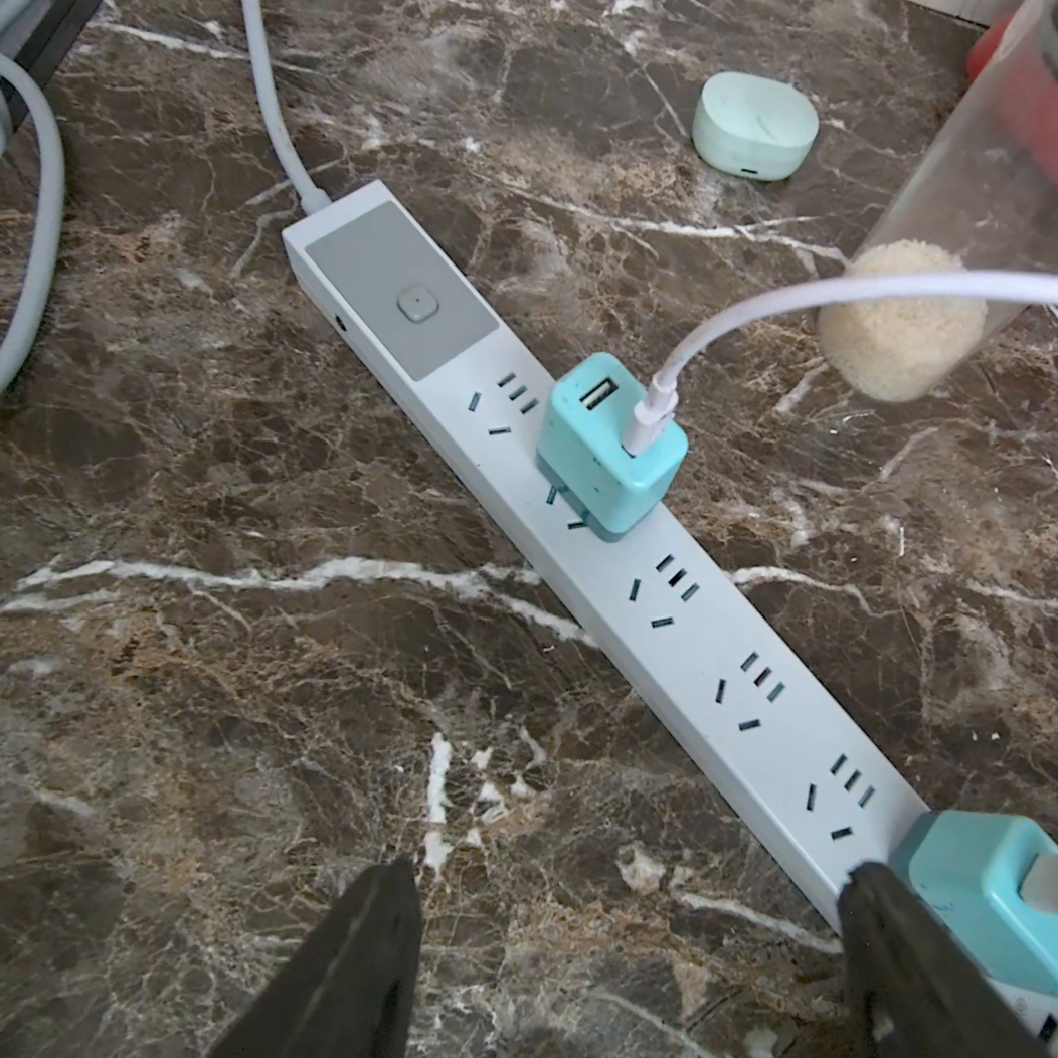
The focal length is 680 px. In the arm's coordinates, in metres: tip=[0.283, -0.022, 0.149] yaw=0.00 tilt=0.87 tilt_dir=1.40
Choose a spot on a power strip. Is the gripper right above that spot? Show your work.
Power strip: at (762, 727)
Where the gripper would land: (538, 850)
Error right in the picture ≈ 0.068 m
Error up in the picture ≈ 0.035 m
Picture right, in the arm's axes = (cos(yaw), sin(yaw)) = (cos(0.00), sin(0.00)) = (1.000, 0.000)
Picture up, in the arm's axes = (-sin(yaw), cos(yaw)) = (0.000, 1.000)
Move = error right · picture right + error up · picture up = 0.068 · (1.000, 0.000) + 0.035 · (0.000, 1.000) = (0.068, 0.035) m
Target = tip + move = (0.283, -0.022) + (0.068, 0.035) = (0.351, 0.013) m
Distance to move = √(0.068² + 0.035²) = 0.076 m
Lined up (within 0.02 m)? 0.076 ≥ 0.02, so no
